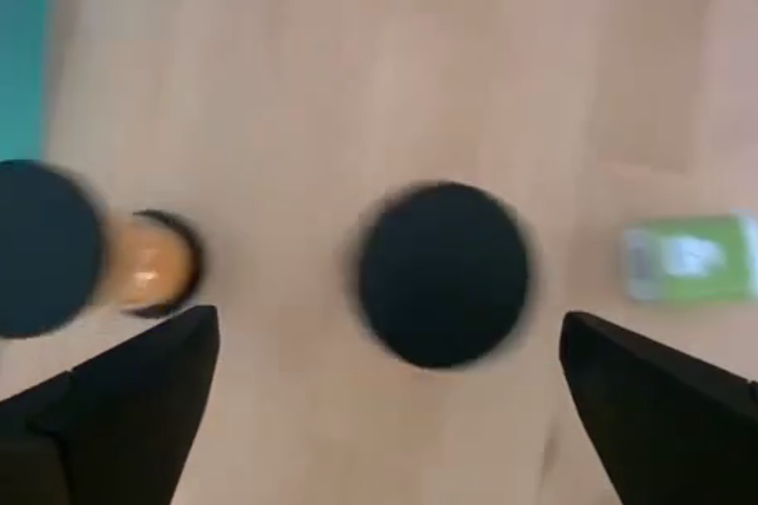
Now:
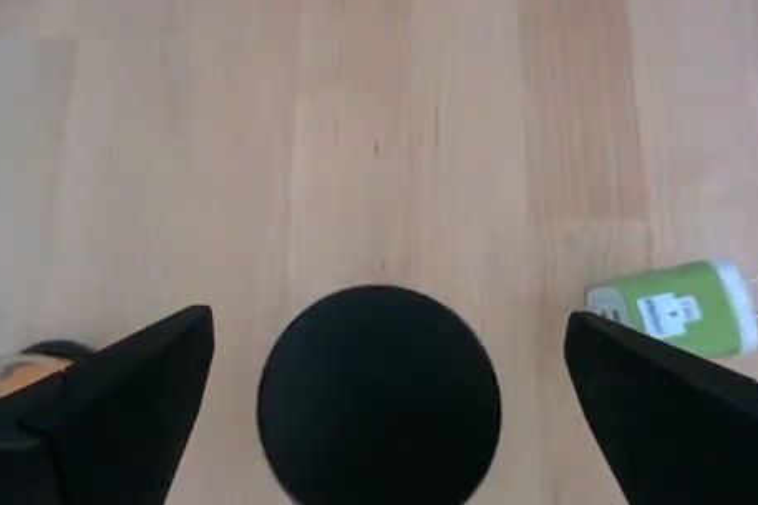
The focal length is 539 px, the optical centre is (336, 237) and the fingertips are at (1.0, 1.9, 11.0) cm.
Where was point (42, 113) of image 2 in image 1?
[157, 11]
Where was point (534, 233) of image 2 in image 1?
[584, 173]
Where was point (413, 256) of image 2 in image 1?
[473, 178]
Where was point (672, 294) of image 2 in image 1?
[698, 239]
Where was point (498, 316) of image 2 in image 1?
[539, 239]
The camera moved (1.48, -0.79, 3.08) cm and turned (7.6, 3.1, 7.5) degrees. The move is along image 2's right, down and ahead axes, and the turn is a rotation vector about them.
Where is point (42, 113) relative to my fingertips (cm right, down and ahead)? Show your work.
Match in image 1: (157, 11)
Lens distortion: small
Without the rotation = (157, 11) rotated by (-7.6, -3.1, -7.5) degrees = (109, 113)
Shift in x = 109 - 42 = 67 px
Pixels from centre = 109 - 336 = -227 px
Depth = (focal length * move right - pixels from centre * move ahead) / shift = (539 * 1.48 - (-227) * 3.08) / 67 = (797.72 - (-699.16)) / 67 = 1496.88 / 67 = 22.3 cm
Right of the camera ≈ -12.3 cm
Down from the camera ≈ -5.2 cm
Offset = (right, down, depth) - fingertips = (-12.3, -5.2, 22.3) - (1.0, 1.9, 11.0) = (-13.3, -7.1, 11.3) cm
Between the fingers? no
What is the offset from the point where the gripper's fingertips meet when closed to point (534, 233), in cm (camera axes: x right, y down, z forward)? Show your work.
Match in image 1: (584, 173)
Lens distortion: small
Without the rotation = (584, 173) rotated by (-7.6, -3.1, -7.5) degrees = (542, 216)
Shift in y = 216 - 233 = -17 px
Pixels from centre = 216 - 237 = -21 px
Depth = (focal length * move down - pixels from centre * move ahead) / shift = (539 * (-0.79) - (-21) * 3.08) / (-17) = (-425.81 - (-64.68)) / (-17) = -361.13 / (-17) = 21.2 cm
Right of the camera = (x - centre x) * depth / focal length = (534 - 336) * 21.2 / 539 = 7.8 cm
Down from the camera = (y - centre y) * depth / focal length = (233 - 237) * 21.2 / 539 = -0.2 cm
Offset = (right, down, depth) - fingertips = (7.8, -0.2, 21.2) - (1.0, 1.9, 11.0) = (6.8, -2.1, 10.2) cm
Between the fingers? no
